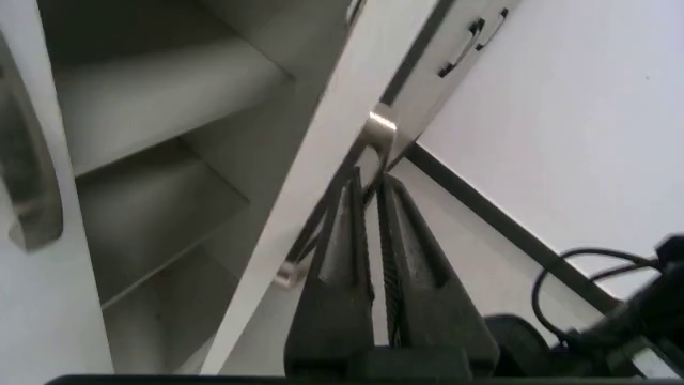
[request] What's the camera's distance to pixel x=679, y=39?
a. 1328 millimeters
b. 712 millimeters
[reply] b. 712 millimeters
